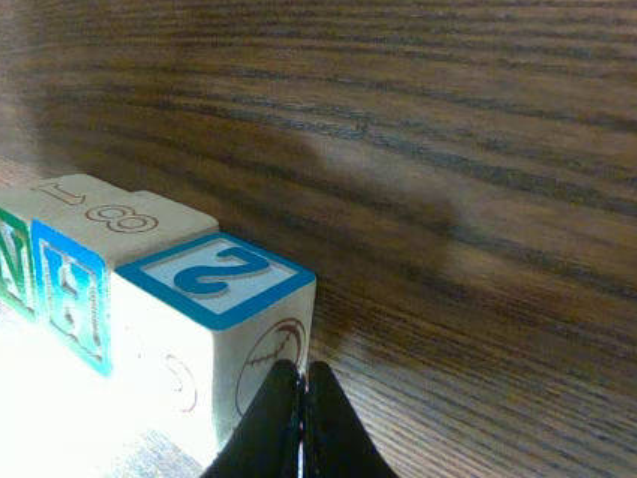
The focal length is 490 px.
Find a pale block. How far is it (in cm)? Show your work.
Location: (215, 297)
Edge pixels: (136, 392), (273, 255)
Size in pixels = sqrt((273 - 136)^2 + (392 - 255)^2) = 194 px
Real size ≈ 3.8 cm
Distance = focal length * real size / size in pixels = 490 * 3.8 / 194 = 9.6 cm
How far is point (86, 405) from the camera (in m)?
0.188
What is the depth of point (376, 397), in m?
0.099
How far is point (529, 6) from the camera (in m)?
0.067
